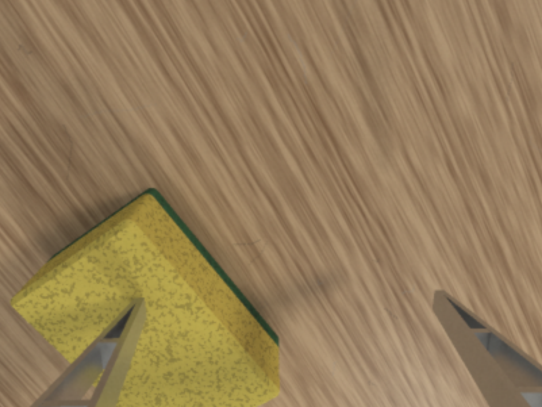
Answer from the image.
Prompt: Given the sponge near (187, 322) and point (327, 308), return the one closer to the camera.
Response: sponge near (187, 322)

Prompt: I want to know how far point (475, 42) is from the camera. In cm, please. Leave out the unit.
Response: 15.9

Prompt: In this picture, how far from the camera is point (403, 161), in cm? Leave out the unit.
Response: 17.5

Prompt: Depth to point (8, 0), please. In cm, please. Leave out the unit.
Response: 15.6

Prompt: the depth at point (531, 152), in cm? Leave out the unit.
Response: 17.3

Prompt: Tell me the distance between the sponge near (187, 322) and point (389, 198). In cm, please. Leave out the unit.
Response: 8.7

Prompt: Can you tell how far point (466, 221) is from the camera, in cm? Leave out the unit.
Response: 18.3

